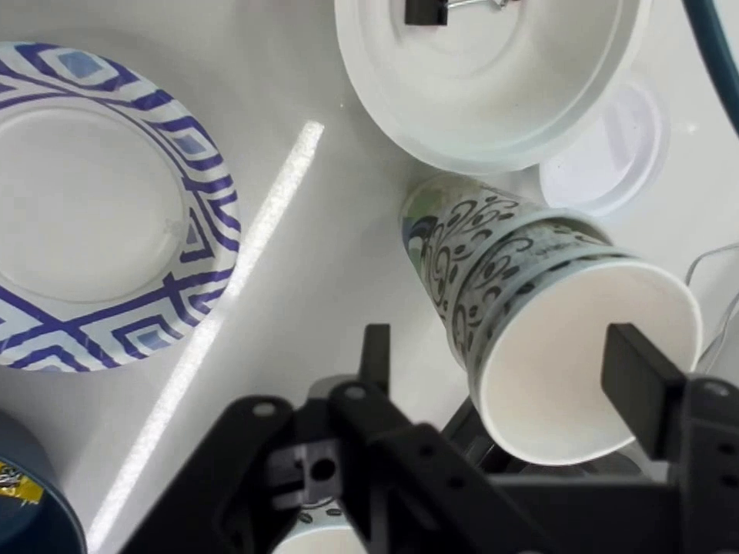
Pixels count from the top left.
I'd like the distance from the camera to pixel (409, 144). Tell me briefly.
Close to 26.3 cm.
What's the depth to pixel (510, 110)? Tell me briefly.
About 29.8 cm from the camera.
depth check: pixel (193, 63) vs pixel (65, 426), which is farther
Answer in a sentence.
That would be pixel (65, 426).
How far is pixel (31, 152) from me, looking through this camera? Tell me briefly.
Approximately 27.1 cm.
what is distance of pixel (635, 221) to the camera
Answer in a sentence.
Its depth is about 39.0 cm.
